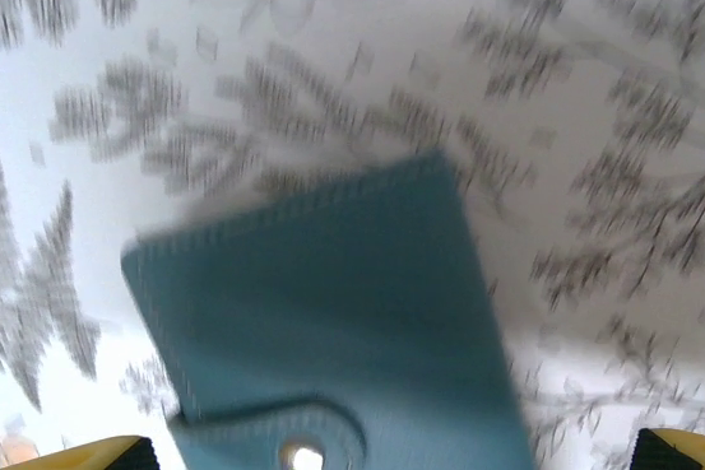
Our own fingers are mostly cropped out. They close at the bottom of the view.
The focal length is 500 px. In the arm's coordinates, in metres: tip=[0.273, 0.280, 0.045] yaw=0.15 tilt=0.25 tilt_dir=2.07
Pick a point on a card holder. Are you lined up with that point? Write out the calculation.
Card holder: pixel (321, 322)
Spot straight below the gripper: (400, 413)
Offset right in the picture: about -0.016 m
Offset up in the picture: about 0.021 m
Picture right, in the arm's axes = (cos(yaw), sin(yaw)) = (cos(0.15), sin(0.15)) = (0.989, 0.149)
Picture up, in the arm's axes = (-sin(yaw), cos(yaw)) = (-0.149, 0.989)
Move = offset right * picture right + offset up * picture up = -0.016 * (0.989, 0.149) + 0.021 * (-0.149, 0.989) = (-0.019, 0.018) m
New position = tip + move = (0.273, 0.280) + (-0.019, 0.018) = (0.254, 0.298) m
Length of the move = sqrt((-0.019)^2 + 0.018^2) = 0.026 m
Lined up (within 0.02 m)? 0.026 >= 0.02, so no
